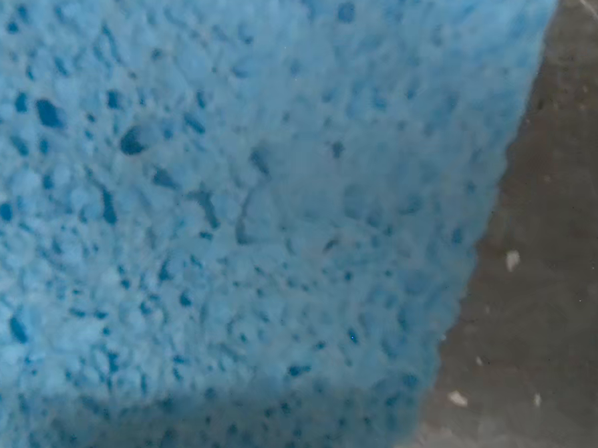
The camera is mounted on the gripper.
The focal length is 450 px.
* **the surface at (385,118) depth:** 6.6 centimetres.
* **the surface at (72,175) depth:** 5.6 centimetres.
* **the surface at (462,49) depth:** 6.8 centimetres.
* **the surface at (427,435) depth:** 16.8 centimetres.
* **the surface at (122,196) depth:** 5.8 centimetres.
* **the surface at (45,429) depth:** 6.2 centimetres.
